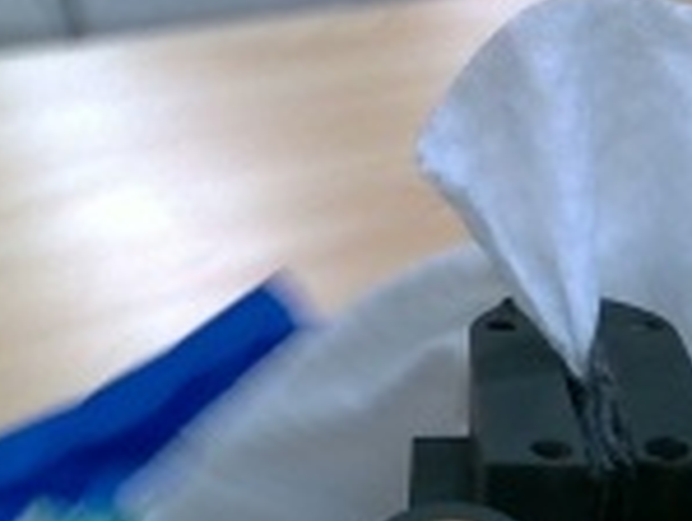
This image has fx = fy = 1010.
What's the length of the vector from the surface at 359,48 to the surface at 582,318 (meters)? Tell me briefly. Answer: Looks like 0.417 meters.
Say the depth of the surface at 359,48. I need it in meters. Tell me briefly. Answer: The camera is 0.501 meters from the surface at 359,48.
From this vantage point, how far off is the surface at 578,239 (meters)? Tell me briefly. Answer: 0.103 meters from the camera.
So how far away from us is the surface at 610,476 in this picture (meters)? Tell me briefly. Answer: I'd estimate 0.080 meters.
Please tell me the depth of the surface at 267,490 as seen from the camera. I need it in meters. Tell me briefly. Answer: It's roughly 0.144 meters from the lens.
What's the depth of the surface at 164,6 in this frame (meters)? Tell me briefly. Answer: Roughly 1.908 meters.
